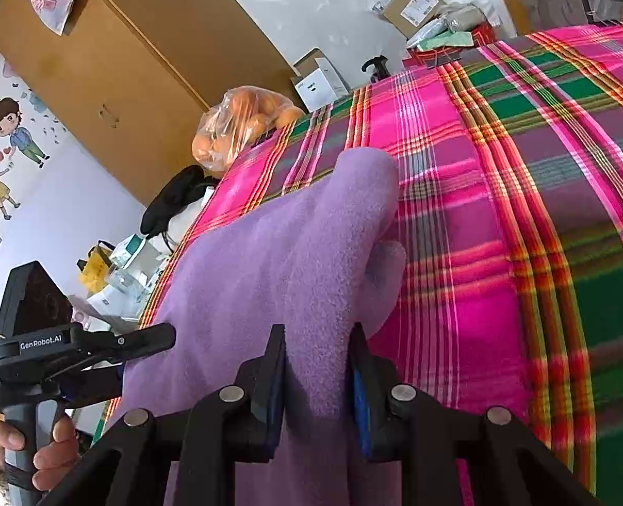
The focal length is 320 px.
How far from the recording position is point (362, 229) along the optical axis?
0.113 meters

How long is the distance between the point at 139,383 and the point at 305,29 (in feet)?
4.432

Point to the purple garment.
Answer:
(278, 259)

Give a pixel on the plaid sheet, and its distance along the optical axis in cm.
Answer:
[577, 248], 11.6 cm

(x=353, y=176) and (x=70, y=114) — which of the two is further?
(x=70, y=114)

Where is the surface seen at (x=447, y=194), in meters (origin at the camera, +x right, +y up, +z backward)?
(0.090, 0.039, -0.194)

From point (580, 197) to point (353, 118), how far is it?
0.930 ft

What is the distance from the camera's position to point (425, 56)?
0.805 metres

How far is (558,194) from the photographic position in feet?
0.456

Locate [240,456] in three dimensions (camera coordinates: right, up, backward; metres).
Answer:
(-0.018, -0.050, -0.065)

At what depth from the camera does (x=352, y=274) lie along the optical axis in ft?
0.339

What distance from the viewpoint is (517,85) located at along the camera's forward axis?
0.216m

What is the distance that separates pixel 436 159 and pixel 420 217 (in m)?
0.060

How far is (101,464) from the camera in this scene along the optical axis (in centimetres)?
4.9

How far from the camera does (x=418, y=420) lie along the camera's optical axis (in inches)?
2.56

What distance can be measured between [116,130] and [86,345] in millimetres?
1217

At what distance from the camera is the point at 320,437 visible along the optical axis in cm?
8.3

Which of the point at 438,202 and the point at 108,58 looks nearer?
the point at 438,202

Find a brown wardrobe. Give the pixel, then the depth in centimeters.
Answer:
[113, 43], 69.8 centimeters

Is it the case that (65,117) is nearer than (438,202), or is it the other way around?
(438,202)
